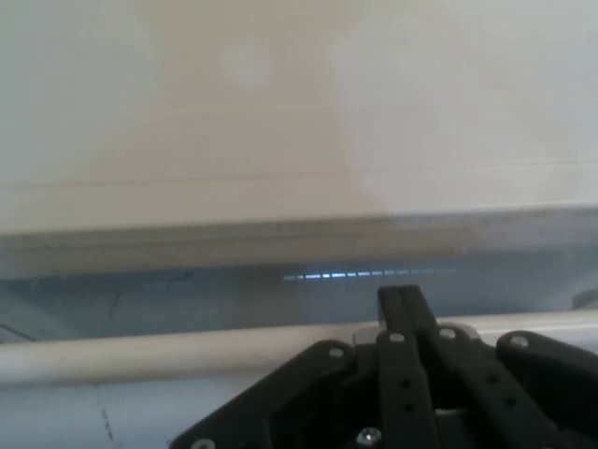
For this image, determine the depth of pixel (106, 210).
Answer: The camera is 25.3 centimeters from pixel (106, 210).
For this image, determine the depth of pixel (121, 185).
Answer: The camera is 25.7 centimeters from pixel (121, 185).
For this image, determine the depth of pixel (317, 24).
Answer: The camera is 29.2 centimeters from pixel (317, 24).
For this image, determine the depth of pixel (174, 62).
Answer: The camera is 28.2 centimeters from pixel (174, 62).
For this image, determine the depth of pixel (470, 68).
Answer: The camera is 28.7 centimeters from pixel (470, 68).
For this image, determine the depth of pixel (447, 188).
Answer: The camera is 26.4 centimeters from pixel (447, 188).
